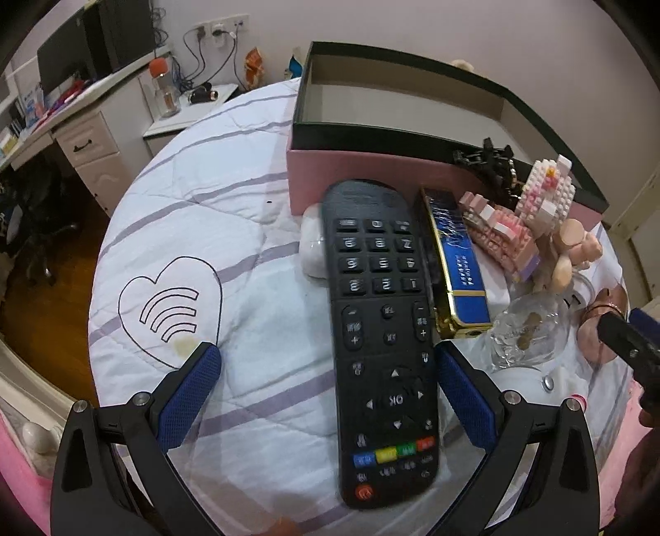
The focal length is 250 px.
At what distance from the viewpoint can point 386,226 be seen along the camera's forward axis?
0.108m

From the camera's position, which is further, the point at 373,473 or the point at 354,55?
the point at 354,55

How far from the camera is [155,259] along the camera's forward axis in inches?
4.83

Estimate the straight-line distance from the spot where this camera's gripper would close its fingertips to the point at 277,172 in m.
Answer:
0.111

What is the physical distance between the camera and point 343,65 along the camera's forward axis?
23.4 centimetres

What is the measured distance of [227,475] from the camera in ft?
0.252

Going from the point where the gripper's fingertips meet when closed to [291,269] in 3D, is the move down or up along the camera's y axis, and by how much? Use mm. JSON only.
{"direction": "up", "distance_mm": 35}

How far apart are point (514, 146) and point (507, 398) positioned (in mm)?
317

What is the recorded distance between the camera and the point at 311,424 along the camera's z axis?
0.092m

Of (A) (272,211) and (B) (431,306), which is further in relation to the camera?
(A) (272,211)

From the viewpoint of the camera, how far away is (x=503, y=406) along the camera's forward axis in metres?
0.058

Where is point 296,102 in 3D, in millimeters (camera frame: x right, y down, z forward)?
(-15, -91, 114)

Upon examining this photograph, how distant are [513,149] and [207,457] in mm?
391

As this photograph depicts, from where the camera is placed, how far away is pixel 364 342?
0.090 meters

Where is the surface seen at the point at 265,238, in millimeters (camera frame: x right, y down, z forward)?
(-32, -18, 135)

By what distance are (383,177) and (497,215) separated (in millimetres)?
62

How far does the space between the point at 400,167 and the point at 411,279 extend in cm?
5.8

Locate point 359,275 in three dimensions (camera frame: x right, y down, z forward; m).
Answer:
(0.014, 0.002, 0.099)

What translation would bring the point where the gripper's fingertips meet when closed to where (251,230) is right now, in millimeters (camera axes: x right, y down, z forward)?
(-40, -57, 6)

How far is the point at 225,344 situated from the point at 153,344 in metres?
0.040

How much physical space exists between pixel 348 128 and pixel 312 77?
0.222 m

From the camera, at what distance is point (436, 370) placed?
96 millimetres

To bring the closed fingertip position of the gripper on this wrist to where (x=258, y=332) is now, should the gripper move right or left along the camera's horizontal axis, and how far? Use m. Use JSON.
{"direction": "left", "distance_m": 0.029}

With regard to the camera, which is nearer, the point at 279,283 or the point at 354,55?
the point at 279,283

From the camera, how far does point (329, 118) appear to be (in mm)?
200

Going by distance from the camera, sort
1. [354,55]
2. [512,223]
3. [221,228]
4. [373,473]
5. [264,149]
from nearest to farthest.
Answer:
[373,473]
[512,223]
[221,228]
[264,149]
[354,55]

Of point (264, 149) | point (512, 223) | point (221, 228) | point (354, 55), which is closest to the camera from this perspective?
point (512, 223)
